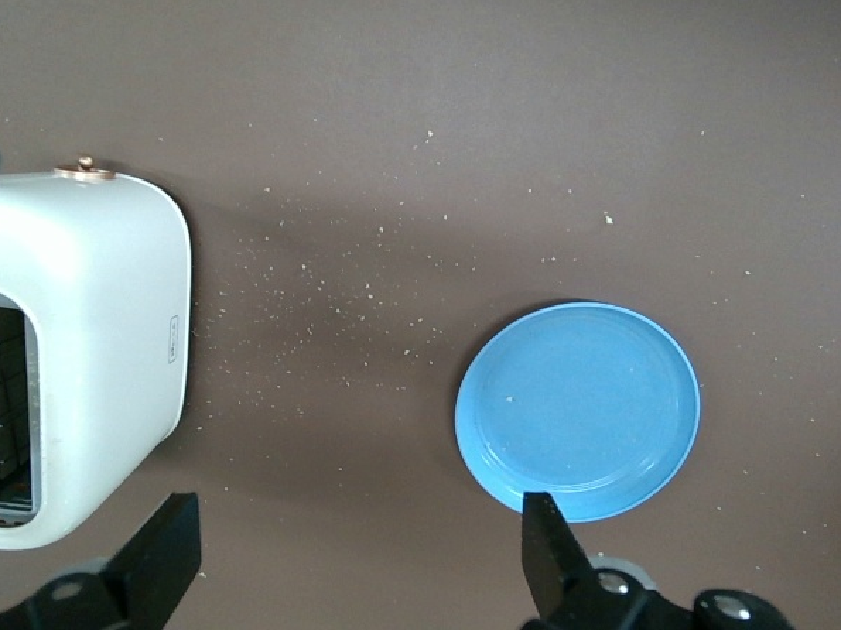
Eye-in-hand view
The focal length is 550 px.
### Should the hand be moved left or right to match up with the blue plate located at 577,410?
Right.

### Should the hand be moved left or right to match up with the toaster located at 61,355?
Left.

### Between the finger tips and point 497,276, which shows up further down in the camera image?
The finger tips.

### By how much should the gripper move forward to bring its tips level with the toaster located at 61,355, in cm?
13.5 cm.

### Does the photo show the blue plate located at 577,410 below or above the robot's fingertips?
Above.

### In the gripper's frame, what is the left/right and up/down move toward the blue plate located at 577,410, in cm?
16.2 cm to the right, 6.0 cm down.

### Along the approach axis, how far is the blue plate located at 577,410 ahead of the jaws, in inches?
11.6 in.

